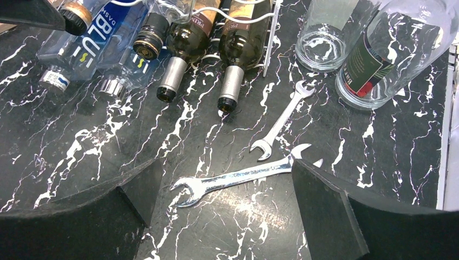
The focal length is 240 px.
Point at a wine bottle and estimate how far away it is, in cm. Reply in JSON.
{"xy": [187, 40], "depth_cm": 36.8}
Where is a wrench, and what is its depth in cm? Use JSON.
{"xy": [263, 143], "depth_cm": 36.4}
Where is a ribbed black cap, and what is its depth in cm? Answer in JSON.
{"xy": [75, 25], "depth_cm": 25.9}
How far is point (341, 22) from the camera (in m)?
0.336
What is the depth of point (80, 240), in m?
0.068
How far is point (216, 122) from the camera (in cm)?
38.2
